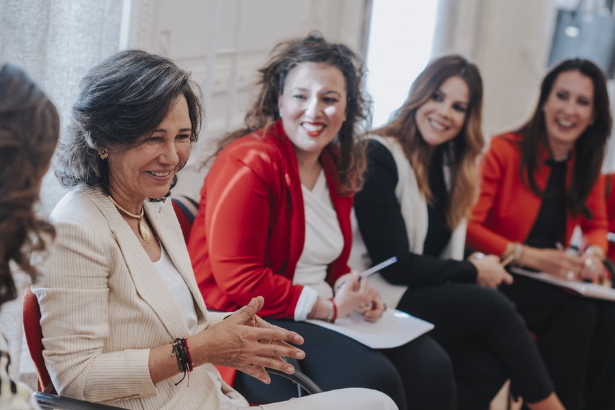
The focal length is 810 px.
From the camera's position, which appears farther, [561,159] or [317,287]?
[561,159]

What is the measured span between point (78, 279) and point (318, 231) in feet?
3.16

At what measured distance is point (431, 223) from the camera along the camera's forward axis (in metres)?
2.78

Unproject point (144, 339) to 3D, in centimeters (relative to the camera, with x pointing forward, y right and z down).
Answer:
(156, -31, 26)

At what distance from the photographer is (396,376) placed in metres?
2.05

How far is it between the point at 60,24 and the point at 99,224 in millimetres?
806

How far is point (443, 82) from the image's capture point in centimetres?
277

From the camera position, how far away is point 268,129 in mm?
2316

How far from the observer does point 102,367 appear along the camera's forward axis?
4.81 feet

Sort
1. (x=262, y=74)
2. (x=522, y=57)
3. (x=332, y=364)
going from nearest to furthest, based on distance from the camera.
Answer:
(x=332, y=364) → (x=262, y=74) → (x=522, y=57)

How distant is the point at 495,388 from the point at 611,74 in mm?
3140

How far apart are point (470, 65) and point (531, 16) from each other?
3.12 metres

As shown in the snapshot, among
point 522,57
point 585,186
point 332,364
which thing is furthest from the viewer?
point 522,57

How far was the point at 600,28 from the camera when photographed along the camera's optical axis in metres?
4.84

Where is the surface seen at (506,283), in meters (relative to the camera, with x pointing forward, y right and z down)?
(2.96, 0.73, 0.29)

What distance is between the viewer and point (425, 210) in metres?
2.71

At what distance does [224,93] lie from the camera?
332cm

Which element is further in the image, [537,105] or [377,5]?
[377,5]

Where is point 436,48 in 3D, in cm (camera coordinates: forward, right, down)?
(474, 76, -92)

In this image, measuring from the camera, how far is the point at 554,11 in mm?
5600

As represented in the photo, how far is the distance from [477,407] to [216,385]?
3.59 ft

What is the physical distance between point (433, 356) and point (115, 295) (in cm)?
103

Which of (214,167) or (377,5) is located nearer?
(214,167)
